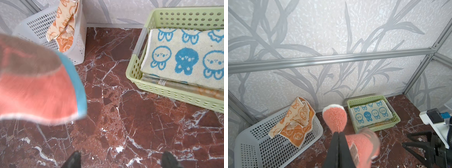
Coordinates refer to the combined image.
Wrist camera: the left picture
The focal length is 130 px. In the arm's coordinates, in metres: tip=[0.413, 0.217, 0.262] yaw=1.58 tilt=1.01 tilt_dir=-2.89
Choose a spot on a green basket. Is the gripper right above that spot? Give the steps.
Green basket: at (200, 104)
Spot straight below the gripper: (158, 157)
Offset right in the picture ≈ 0.109 m
Offset up in the picture ≈ 0.095 m
Picture right, in the arm's axes = (cos(yaw), sin(yaw)) = (cos(1.58), sin(1.58)) = (-0.009, 1.000)
Picture up, in the arm's axes = (-sin(yaw), cos(yaw)) = (-1.000, -0.009)
Move = offset right × picture right + offset up × picture up = 0.109 × (-0.009, 1.000) + 0.095 × (-1.000, -0.009) = (-0.096, 0.108) m
New position = tip + move = (0.413, 0.217) + (-0.096, 0.108) = (0.317, 0.325) m
Length of the move = √((-0.096)² + 0.108²) = 0.144 m
Lined up (within 0.02 m)? 0.144 ≥ 0.02, so no
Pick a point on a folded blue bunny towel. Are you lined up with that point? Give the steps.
Folded blue bunny towel: at (210, 59)
Spot straight below the gripper: (158, 157)
Offset right in the picture ≈ 0.148 m
Offset up in the picture ≈ 0.180 m
Picture right, in the arm's axes = (cos(yaw), sin(yaw)) = (cos(1.58), sin(1.58)) = (-0.009, 1.000)
Picture up, in the arm's axes = (-sin(yaw), cos(yaw)) = (-1.000, -0.009)
Move = offset right × picture right + offset up × picture up = 0.148 × (-0.009, 1.000) + 0.180 × (-1.000, -0.009) = (-0.181, 0.146) m
New position = tip + move = (0.413, 0.217) + (-0.181, 0.146) = (0.232, 0.363) m
Length of the move = √((-0.181)² + 0.146²) = 0.233 m
Lined up (within 0.02 m)? 0.233 ≥ 0.02, so no
